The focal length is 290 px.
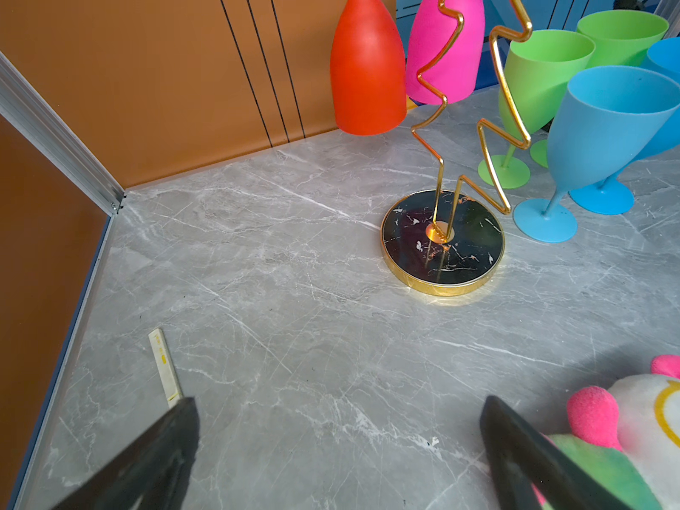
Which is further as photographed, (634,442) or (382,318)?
(382,318)

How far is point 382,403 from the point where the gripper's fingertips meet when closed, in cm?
22.3

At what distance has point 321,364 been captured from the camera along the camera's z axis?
32.4cm

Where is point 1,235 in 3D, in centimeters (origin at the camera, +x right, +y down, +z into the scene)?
(-45.0, -2.4, 38.0)

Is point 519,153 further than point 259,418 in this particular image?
Yes

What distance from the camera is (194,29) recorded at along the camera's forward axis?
440 mm

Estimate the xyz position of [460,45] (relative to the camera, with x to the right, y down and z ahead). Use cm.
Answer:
(12.2, -19.9, 28.5)

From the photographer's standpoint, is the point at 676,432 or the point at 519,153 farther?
the point at 519,153

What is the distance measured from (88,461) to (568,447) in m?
0.445

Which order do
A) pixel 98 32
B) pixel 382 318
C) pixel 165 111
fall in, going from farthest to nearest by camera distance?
pixel 165 111, pixel 98 32, pixel 382 318

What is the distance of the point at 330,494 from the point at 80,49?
2.107 feet

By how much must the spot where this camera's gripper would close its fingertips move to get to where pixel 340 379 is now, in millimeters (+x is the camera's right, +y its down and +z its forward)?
(1, 76, 217)

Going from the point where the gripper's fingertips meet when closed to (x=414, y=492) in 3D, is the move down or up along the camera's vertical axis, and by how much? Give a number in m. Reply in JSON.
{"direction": "down", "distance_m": 0.144}

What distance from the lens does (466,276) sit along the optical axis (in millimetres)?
335

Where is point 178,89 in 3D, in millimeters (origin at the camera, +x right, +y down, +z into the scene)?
(-281, -270, 495)

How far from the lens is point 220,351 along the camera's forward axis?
34.9 centimetres

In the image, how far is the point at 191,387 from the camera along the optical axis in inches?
12.98

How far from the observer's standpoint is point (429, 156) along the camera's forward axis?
0.496 m

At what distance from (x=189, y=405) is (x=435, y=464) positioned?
0.254 metres

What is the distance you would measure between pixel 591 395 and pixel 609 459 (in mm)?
37

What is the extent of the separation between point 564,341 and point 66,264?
701 mm

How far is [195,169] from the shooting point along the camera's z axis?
0.568m

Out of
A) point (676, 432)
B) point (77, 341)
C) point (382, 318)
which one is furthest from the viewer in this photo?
point (77, 341)

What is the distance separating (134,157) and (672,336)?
0.828 meters

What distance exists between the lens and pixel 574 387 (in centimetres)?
27.8

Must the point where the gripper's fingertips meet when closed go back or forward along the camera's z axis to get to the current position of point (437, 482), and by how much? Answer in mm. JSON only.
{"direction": "forward", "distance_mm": 159}

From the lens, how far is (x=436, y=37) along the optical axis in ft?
0.932
